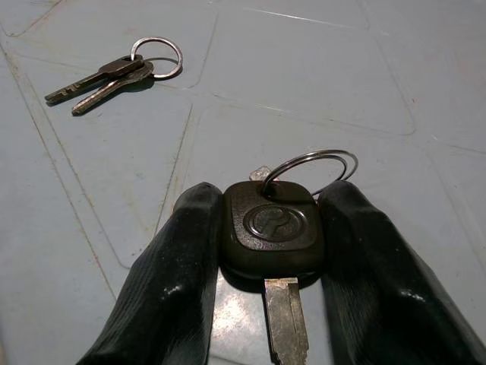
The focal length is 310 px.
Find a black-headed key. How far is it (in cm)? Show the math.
Location: (272, 242)
Edge pixels: (231, 272), (314, 272)
Size in pixels = 314 - 231 = 83 px
True size ≈ 2.5 cm
Distance from the camera = focal length · true size / size in pixels = 310 · 2.5 / 83 = 9.3 cm
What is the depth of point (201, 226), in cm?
7.9
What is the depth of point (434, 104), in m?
0.166
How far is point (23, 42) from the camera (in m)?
0.167
